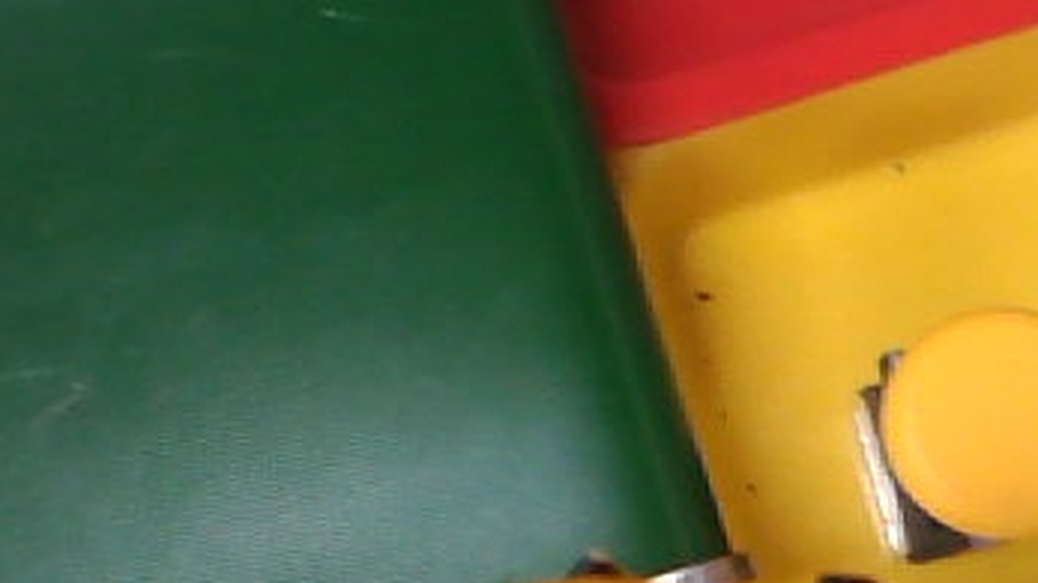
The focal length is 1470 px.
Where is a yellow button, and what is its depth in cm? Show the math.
Location: (997, 408)
Endpoints: (1000, 312), (1000, 536)
Size in the image = 536 - 312 = 224 px
Actual size ≈ 3.6 cm
Depth = focal length × actual size / size in the image = 1470 × 3.6 / 224 = 23.6 cm
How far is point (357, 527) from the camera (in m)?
0.25
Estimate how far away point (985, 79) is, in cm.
31.1
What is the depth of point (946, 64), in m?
0.30
